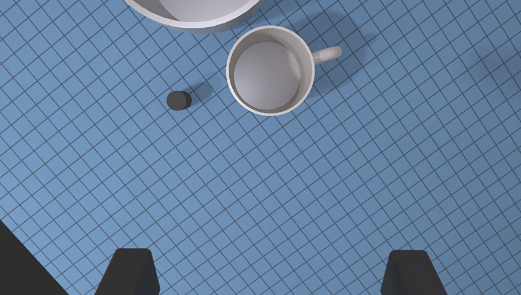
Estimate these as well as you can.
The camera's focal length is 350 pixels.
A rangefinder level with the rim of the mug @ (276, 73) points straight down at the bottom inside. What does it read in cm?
Approx. 7 centimeters
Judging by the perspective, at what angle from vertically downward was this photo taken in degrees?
Approx. 8 deg
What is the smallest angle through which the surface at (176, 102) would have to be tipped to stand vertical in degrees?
Approx. 90 deg
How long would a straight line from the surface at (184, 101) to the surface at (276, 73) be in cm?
Approx. 10 centimeters
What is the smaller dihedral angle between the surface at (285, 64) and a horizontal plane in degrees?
Approx. 0 deg
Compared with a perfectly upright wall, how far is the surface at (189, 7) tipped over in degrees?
Approx. 90 deg
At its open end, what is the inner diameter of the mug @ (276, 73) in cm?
Approx. 7 centimeters
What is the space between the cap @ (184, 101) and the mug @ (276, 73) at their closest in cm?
Approx. 4 centimeters
